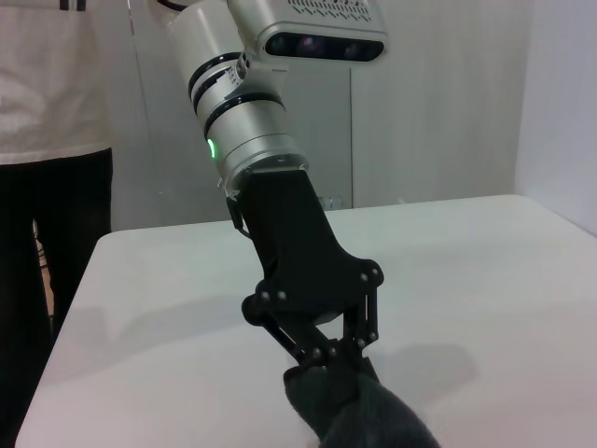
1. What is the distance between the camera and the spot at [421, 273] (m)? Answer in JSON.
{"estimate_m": 0.600}
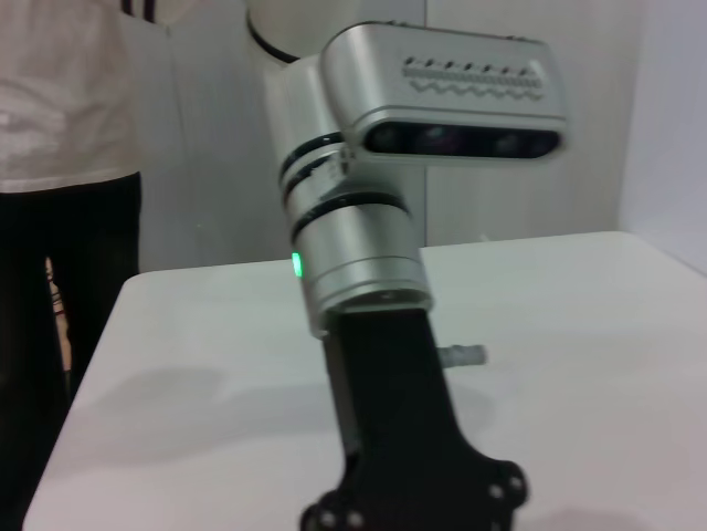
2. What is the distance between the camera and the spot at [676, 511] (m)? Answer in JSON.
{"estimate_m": 0.389}
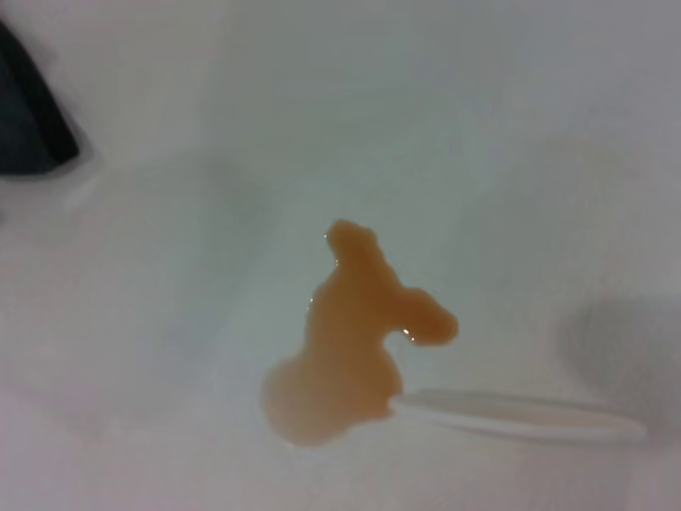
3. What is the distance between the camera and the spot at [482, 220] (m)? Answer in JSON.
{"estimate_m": 0.252}
